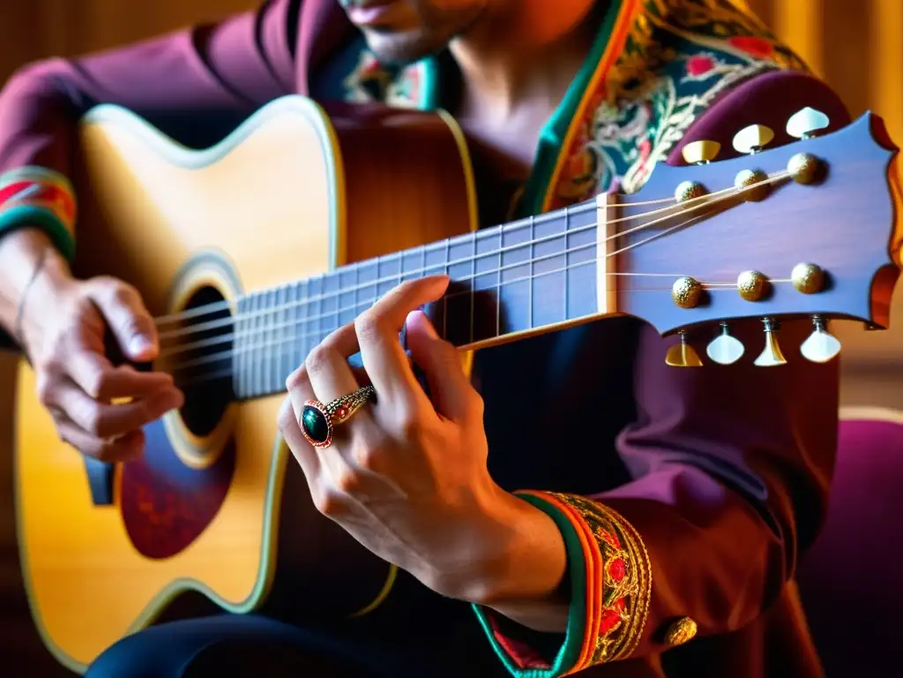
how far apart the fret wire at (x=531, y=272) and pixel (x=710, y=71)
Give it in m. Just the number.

0.191

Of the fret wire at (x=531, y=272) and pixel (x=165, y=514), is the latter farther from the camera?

yes

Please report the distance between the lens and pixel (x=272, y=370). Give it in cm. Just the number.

85.4

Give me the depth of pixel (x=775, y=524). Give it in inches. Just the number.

29.0

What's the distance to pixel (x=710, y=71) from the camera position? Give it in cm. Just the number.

81.1

